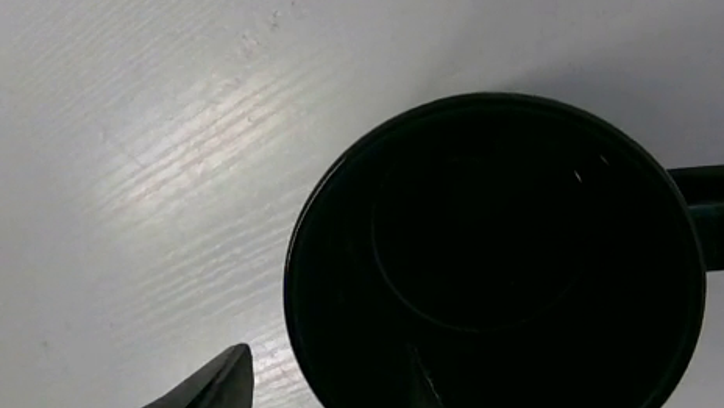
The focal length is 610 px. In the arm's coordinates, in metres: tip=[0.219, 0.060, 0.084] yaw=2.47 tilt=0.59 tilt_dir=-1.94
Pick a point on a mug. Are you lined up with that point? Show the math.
Mug: at (495, 239)
Going straight down, the gripper lands at: (324, 363)
Offset right in the picture ≈ 0.040 m
Offset up in the picture ≈ 0.017 m
Picture right, in the arm's axes = (cos(yaw), sin(yaw)) = (cos(2.47), sin(2.47)) = (-0.783, 0.622)
Picture up, in the arm's axes = (-sin(yaw), cos(yaw)) = (-0.622, -0.783)
Move = offset right × picture right + offset up × picture up = 0.040 × (-0.783, 0.622) + 0.017 × (-0.622, -0.783) = (-0.042, 0.012) m
Target = tip + move = (0.219, 0.060) + (-0.042, 0.012) = (0.177, 0.072) m
Distance to move = √((-0.042)² + 0.012²) = 0.044 m
Lined up (within 0.02 m)? 0.044 ≥ 0.02, so no
